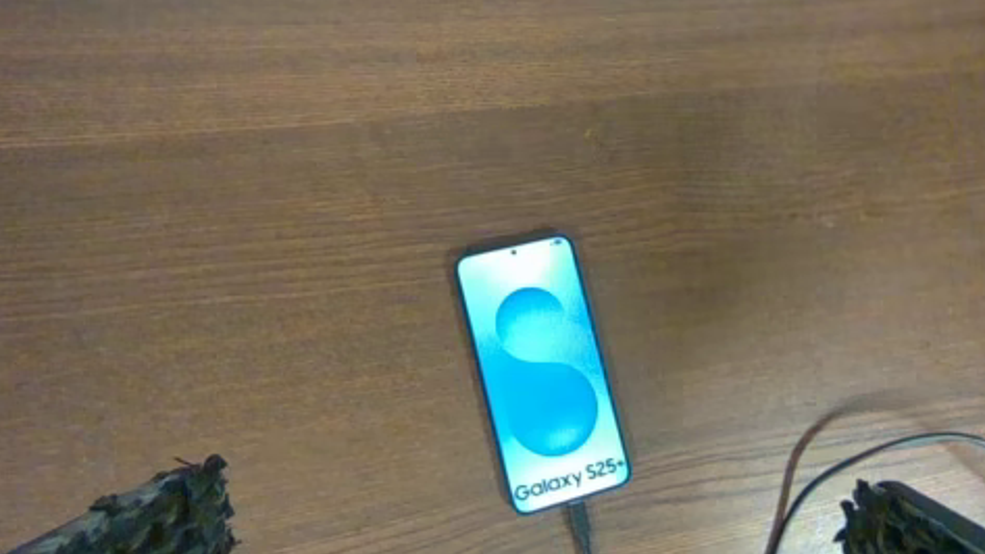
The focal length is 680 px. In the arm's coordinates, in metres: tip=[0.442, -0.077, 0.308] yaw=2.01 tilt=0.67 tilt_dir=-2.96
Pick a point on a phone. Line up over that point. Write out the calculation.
Phone: at (519, 280)
Going straight down, the gripper lands at: (442, 427)
Gap right in the picture ≈ 0.043 m
Gap up in the picture ≈ 0.088 m
Picture right, in the arm's axes = (cos(yaw), sin(yaw)) = (cos(2.01), sin(2.01)) = (-0.425, 0.905)
Picture up, in the arm's axes = (-sin(yaw), cos(yaw)) = (-0.905, -0.425)
Move = gap right × picture right + gap up × picture up = 0.043 × (-0.425, 0.905) + 0.088 × (-0.905, -0.425) = (-0.098, 0.002) m
Target = tip + move = (0.442, -0.077) + (-0.098, 0.002) = (0.344, -0.075) m
Length of the move = √((-0.098)² + 0.002²) = 0.098 m
Lined up before moving (within 0.02 m)? 0.098 ≥ 0.02, so no
